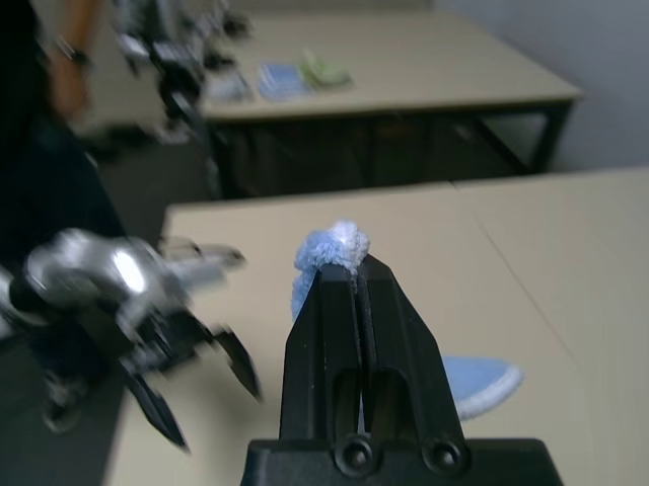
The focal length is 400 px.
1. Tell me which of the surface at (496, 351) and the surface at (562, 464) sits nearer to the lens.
surface at (562, 464)
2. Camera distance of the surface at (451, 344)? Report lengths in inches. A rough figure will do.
21
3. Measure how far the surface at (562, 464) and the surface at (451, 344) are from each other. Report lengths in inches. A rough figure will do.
7
